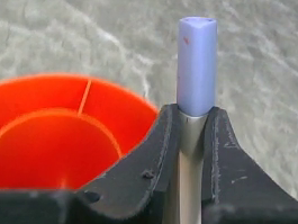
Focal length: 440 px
### What is the true 3D distance from the blue-tipped pen at column 196, row 56 to the spot at pixel column 275, row 165 (millimetres)? Tell me briefly.
Best guess: 262 mm.

### Is the blue-tipped pen at column 196, row 56 nearer the camera than the orange pot at column 40, row 131, or is it the reverse? Tell me briefly.
The blue-tipped pen is nearer the lens.

### Is the separation between the spot at pixel column 213, row 82 and the camera under 300 mm? Write 1 for yes and 0 for no.
1

### Along the optical axis, what's the offset from the spot at pixel column 163, row 185 to the spot at pixel column 143, row 36 (millimetres)? Tell me briefly.
Something like 348 mm.

### Of the spot at pixel column 275, row 165 and the spot at pixel column 249, row 22, which lies nearer to the camera? Tell me briefly.
The spot at pixel column 275, row 165 is closest.

